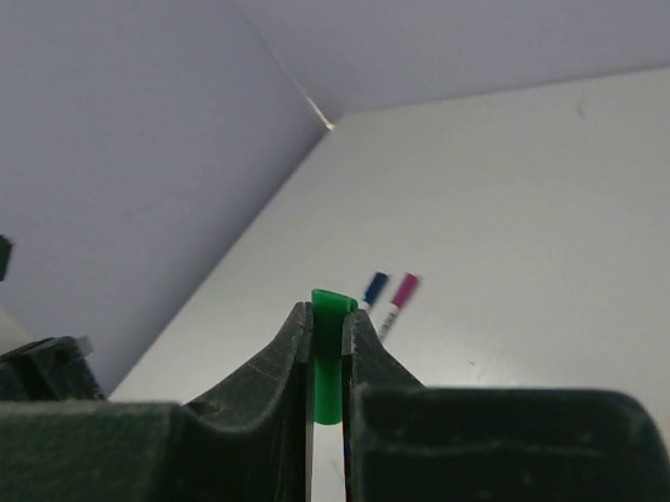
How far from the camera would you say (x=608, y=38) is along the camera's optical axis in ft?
1.747

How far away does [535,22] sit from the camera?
569mm

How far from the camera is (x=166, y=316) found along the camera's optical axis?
0.827 meters

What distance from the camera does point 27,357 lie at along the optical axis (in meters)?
0.216

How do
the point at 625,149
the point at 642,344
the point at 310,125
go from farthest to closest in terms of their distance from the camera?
the point at 310,125
the point at 625,149
the point at 642,344

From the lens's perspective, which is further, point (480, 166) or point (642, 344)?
point (480, 166)

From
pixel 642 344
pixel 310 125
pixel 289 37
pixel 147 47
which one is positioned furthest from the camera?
pixel 310 125

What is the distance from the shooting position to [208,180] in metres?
0.850

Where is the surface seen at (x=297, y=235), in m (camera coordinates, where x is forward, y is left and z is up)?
(0.734, 0.054, 0.022)

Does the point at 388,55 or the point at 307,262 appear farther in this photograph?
the point at 388,55

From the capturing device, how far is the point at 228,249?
88.7 cm

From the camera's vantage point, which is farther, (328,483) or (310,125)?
(310,125)

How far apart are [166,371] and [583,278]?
0.543m

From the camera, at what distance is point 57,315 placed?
0.725 metres

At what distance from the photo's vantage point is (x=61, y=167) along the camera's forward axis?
710 millimetres

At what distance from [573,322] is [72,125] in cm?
69.1

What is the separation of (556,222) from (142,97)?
0.626 m

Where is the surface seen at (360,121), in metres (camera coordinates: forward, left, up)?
(0.877, -0.046, 0.229)

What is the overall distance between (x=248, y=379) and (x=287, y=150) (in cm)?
88.5

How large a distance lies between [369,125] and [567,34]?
1.168ft

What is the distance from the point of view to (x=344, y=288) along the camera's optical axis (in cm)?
58.5

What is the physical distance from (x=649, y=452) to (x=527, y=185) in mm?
532

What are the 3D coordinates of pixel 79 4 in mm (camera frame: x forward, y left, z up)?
(704, 356, 345)
